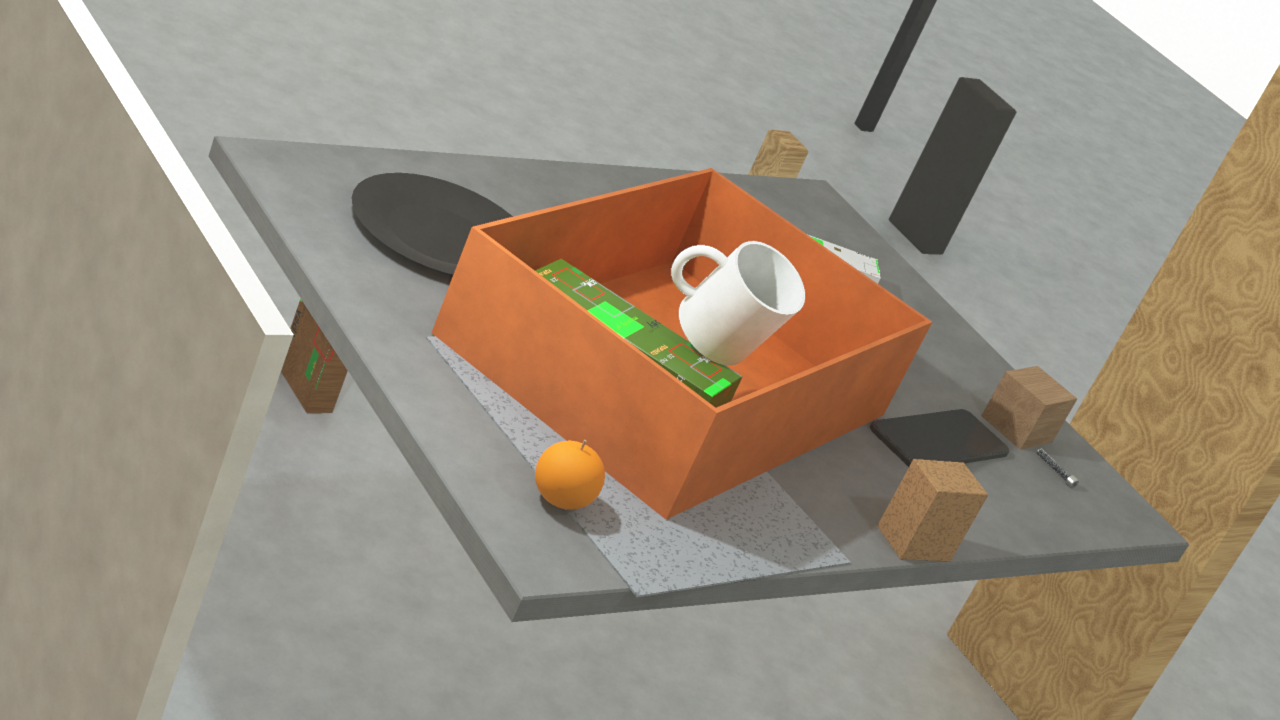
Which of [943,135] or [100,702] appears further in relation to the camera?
[943,135]

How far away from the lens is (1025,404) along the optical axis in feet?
7.125

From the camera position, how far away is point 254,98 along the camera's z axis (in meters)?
4.175

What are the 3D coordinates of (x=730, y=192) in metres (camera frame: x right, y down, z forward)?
(0.096, -0.178, 2.172)

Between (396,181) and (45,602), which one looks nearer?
(45,602)

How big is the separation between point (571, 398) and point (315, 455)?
145.8 centimetres

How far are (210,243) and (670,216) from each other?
2.768 ft

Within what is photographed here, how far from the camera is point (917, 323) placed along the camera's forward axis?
2.074m

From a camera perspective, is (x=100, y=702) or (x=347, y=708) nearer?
(x=100, y=702)

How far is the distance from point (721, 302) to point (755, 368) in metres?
0.233

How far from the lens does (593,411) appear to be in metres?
1.833

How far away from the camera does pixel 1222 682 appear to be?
12.073ft

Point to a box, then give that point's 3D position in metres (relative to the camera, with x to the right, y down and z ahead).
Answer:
(932,510), at (0.269, 0.139, 1.880)

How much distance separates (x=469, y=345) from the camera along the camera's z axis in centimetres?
190.2

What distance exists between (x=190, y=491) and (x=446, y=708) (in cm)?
148.5

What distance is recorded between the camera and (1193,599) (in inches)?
121.65

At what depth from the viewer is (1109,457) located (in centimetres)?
318.7

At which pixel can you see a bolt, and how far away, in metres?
(1059, 469), 2.160 metres

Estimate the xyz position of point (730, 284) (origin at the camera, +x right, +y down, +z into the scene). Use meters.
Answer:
(0.083, -0.069, 1.871)
